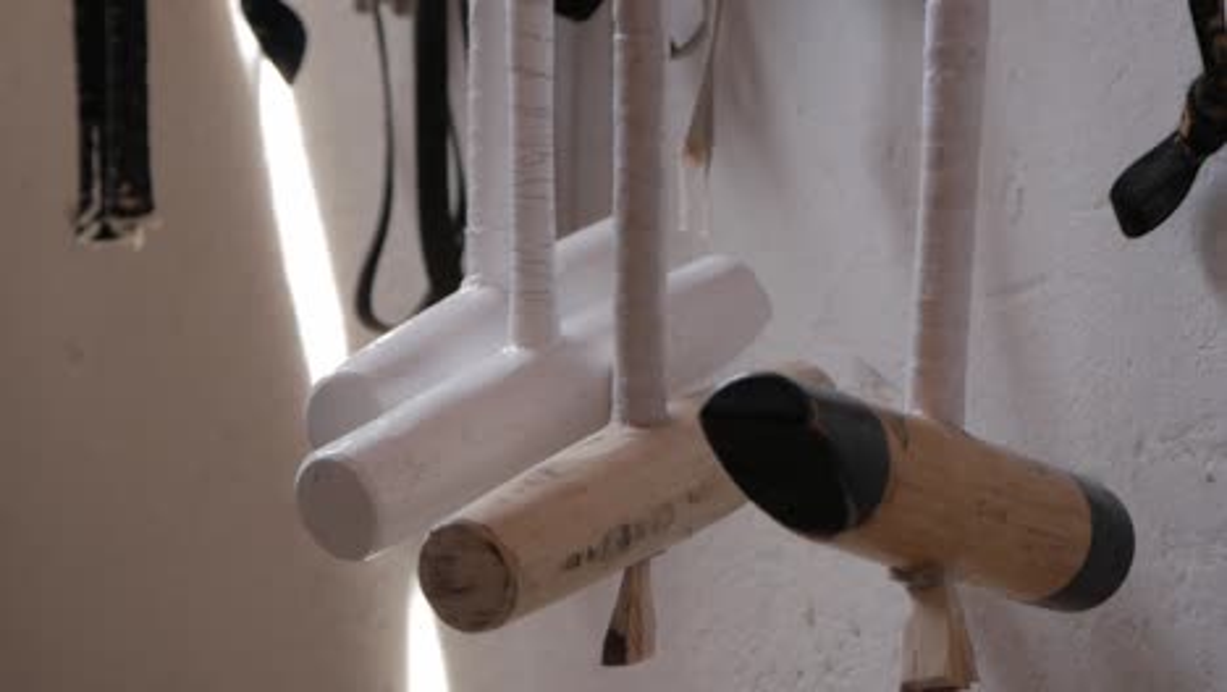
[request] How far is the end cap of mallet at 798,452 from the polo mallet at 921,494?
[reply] 84 mm
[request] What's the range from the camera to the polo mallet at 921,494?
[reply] Close to 1013 mm.
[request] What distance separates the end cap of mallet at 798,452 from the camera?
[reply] Roughly 951 mm from the viewpoint.
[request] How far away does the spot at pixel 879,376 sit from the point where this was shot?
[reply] Roughly 1345 mm from the viewpoint.
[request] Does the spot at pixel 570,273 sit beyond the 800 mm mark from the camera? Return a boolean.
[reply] True
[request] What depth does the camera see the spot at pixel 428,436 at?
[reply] It's about 1139 mm away.
